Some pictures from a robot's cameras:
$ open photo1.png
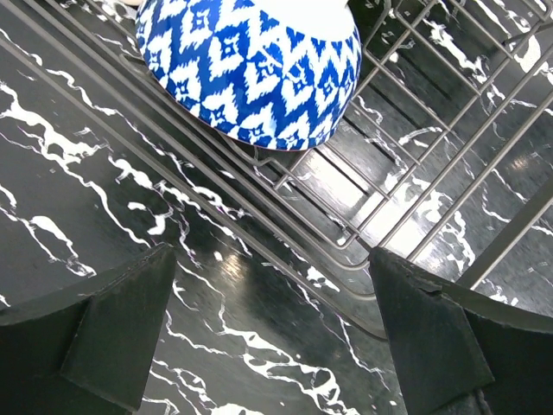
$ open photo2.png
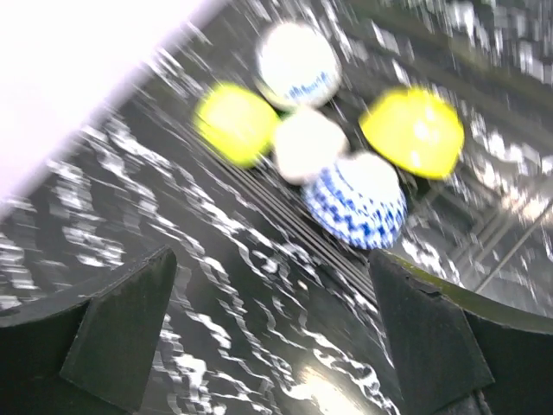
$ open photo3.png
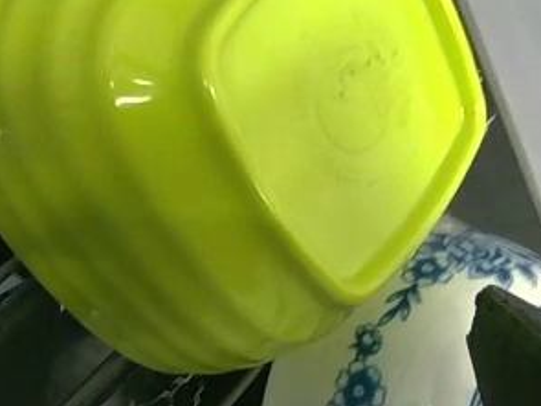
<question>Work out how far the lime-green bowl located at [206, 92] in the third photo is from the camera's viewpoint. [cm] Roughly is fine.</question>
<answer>10 centimeters</answer>
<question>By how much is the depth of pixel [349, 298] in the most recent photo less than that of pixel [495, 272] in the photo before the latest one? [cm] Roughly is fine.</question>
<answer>26 centimeters</answer>
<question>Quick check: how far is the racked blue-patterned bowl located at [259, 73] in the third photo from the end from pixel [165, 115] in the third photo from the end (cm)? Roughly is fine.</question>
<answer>13 centimeters</answer>
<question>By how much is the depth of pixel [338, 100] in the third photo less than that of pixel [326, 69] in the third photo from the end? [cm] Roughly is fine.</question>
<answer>2 centimeters</answer>
